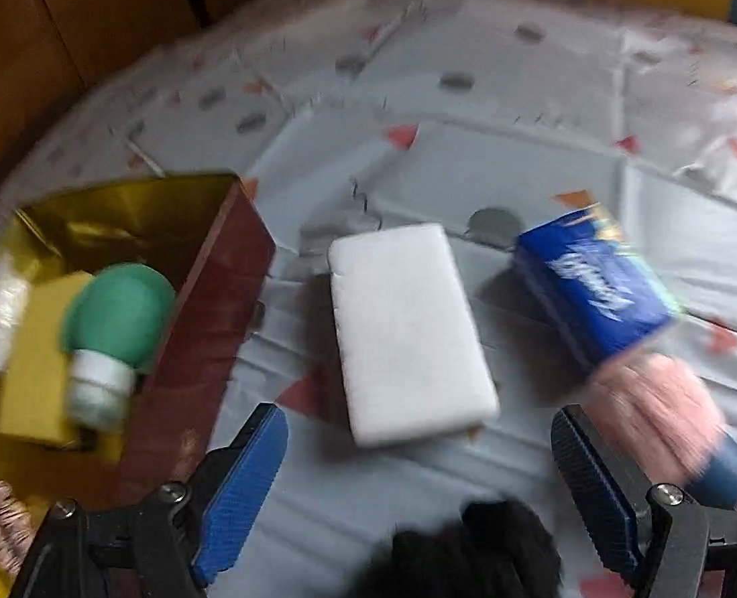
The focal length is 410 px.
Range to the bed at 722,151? 22.1 cm.
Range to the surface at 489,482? 14.8 cm.
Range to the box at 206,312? 16.7 cm.
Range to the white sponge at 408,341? 16.4 cm.
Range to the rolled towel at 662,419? 11.4 cm.
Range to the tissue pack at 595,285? 15.5 cm.
